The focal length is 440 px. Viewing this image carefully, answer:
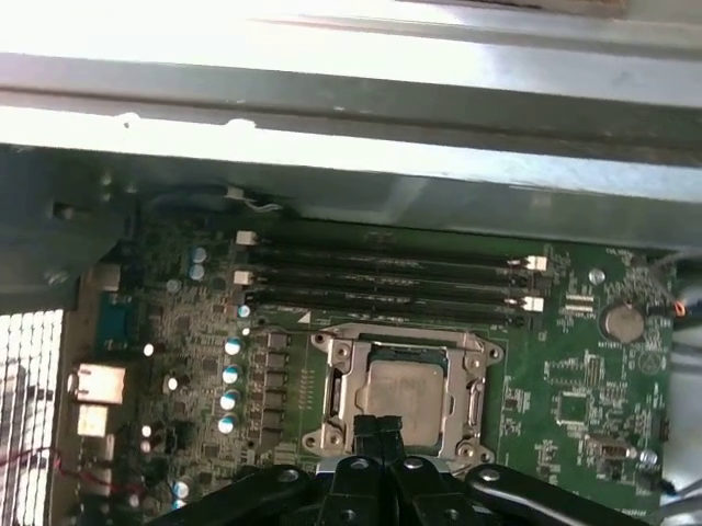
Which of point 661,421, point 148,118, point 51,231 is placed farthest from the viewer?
point 661,421

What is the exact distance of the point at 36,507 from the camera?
0.629 feet

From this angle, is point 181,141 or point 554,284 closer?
point 181,141

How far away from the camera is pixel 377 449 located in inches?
5.09

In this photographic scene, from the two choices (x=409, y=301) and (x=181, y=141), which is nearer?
(x=181, y=141)

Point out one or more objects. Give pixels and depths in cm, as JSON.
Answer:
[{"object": "green board", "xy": [581, 406], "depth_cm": 23.3}, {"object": "cover", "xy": [355, 364], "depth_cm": 22.6}]

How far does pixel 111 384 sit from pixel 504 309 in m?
0.199

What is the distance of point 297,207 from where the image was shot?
0.709 ft

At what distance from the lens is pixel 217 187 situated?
0.611ft

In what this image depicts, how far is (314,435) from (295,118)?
0.615ft

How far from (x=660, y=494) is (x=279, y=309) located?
0.226m

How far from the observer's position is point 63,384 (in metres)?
0.200

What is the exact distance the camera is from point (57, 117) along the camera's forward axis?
0.087 m

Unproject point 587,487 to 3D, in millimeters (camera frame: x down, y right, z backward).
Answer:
(118, 129, -232)

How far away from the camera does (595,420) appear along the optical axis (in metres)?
0.232

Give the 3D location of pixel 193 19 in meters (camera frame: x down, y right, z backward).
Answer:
(-0.153, -0.095, -0.265)

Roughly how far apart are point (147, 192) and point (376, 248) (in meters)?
0.115

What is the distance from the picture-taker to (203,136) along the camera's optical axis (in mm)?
87
